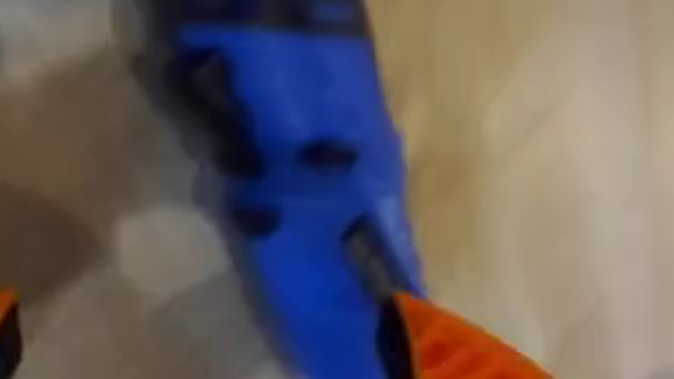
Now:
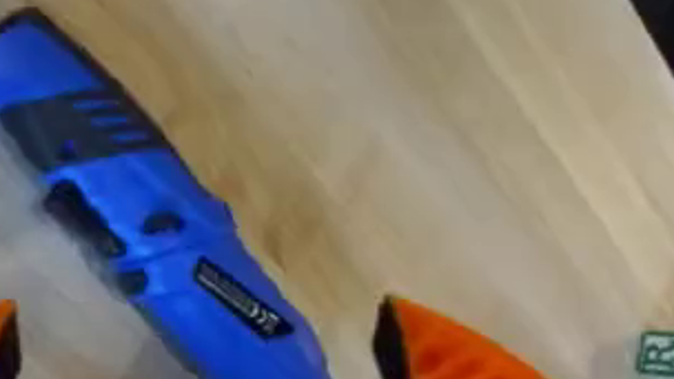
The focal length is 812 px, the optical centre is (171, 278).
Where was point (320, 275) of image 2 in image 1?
[442, 238]
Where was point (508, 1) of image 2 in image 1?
out of view
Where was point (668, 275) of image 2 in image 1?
out of view
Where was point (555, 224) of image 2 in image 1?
out of view
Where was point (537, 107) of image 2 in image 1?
out of view
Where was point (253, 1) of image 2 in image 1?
out of view
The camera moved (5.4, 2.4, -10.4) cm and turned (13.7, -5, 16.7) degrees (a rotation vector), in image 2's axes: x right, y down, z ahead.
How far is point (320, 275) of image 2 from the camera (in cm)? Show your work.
In image 1: (442, 238)
Lens distortion: small
With the camera's turn undone = (442, 238) rotated by (-13.7, 5, -16.7) degrees = (529, 343)
Parallax in x = 529 - 320 = 209 px
Pixels from centre = 529 - 171 = 358 px
Depth = (focal length * move right - pixels from centre * move ahead) / parallax = (812 * 5.4 - 358 * (-10.4)) / 209 = (4384.8 - (-3723.2)) / 209 = 8108 / 209 = 38.8 cm
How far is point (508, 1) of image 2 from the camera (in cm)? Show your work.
In image 1: out of view, so can't triangulate
Depth by eye: about 46.5 cm
